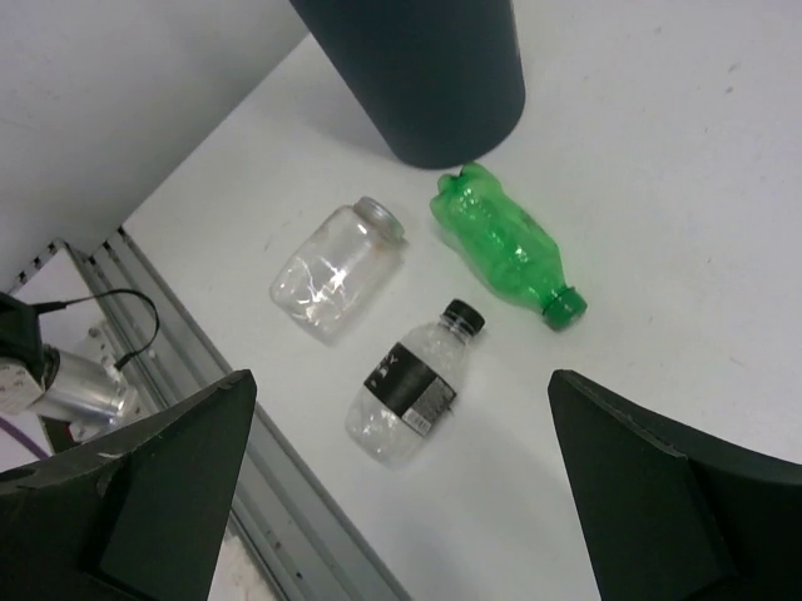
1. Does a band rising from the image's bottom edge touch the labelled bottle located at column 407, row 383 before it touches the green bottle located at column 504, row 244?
Yes.
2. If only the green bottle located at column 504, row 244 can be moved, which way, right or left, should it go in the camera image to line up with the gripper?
Left.
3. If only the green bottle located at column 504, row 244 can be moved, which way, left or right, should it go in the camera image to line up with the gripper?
Left.
